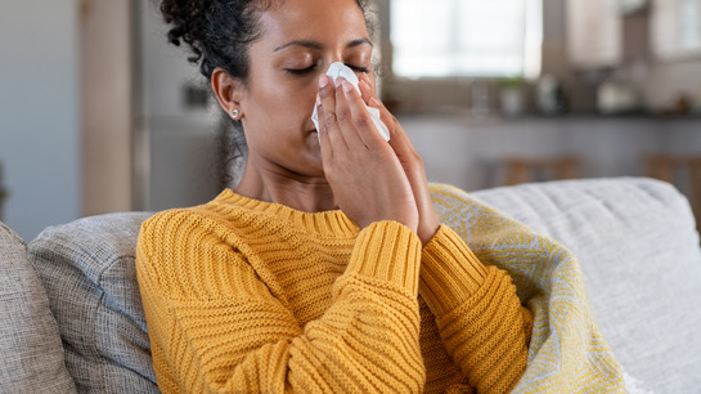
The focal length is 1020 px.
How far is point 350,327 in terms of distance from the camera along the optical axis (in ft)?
3.37

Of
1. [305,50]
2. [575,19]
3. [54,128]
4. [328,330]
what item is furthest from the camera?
[575,19]

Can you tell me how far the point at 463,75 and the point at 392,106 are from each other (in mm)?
2713

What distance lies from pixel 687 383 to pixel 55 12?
13.4ft

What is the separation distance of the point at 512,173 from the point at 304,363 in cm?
545

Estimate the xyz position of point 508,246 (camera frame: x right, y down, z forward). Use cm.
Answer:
(20, 6, 129)

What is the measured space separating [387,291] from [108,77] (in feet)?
21.2

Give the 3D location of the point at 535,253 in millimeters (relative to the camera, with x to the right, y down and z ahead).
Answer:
(231, 70, 1266)

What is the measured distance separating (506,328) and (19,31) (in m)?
4.26

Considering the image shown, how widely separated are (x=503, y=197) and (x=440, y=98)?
7.70m

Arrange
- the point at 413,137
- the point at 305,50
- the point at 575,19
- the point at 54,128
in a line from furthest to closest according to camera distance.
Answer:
the point at 575,19, the point at 413,137, the point at 54,128, the point at 305,50

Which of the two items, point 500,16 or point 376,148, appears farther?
point 500,16

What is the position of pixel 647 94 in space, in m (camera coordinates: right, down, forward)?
(2.39, -0.82, 8.11)

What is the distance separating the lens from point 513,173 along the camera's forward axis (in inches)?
250

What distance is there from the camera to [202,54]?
1453mm

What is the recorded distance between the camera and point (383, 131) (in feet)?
3.85

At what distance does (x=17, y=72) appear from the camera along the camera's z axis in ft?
16.4

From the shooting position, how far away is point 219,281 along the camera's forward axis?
43.0 inches

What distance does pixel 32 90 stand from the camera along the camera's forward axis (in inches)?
197

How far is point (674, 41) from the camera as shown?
7136mm

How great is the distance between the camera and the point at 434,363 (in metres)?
1.24

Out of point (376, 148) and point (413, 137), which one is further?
point (413, 137)

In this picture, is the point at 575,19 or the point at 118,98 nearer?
the point at 118,98
